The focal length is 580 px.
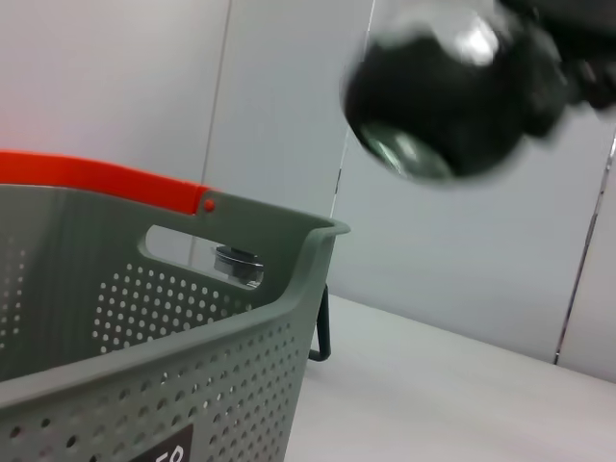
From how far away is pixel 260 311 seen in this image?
0.274m

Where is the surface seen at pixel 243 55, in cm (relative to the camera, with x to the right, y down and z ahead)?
(-10.4, -32.1, 105.2)

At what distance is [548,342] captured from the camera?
838mm

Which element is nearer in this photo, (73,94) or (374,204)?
(73,94)

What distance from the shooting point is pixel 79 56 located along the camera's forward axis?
1.555 ft

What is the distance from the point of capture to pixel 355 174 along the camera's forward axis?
0.966 m

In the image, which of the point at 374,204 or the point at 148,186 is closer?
the point at 148,186

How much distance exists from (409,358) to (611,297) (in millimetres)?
300

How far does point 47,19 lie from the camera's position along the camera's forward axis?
17.44 inches

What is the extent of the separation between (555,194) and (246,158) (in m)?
0.518

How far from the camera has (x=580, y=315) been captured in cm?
81.6

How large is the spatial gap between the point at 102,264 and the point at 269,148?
61.1 cm

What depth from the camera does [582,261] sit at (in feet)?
2.664

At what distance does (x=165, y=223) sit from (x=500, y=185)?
575mm

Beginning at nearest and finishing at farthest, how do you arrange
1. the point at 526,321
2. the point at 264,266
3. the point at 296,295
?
the point at 296,295
the point at 264,266
the point at 526,321

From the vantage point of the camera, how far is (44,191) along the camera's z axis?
0.439 metres

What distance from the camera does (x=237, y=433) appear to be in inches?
11.31

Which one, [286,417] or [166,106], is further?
[166,106]

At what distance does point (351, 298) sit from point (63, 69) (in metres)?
0.628

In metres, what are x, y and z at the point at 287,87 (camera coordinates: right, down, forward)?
(-0.024, -0.255, 1.013)

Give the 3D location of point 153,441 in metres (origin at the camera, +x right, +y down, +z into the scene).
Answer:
(-0.056, 0.078, 0.223)

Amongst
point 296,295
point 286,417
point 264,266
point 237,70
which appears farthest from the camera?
point 237,70

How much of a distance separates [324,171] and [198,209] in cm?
57.3
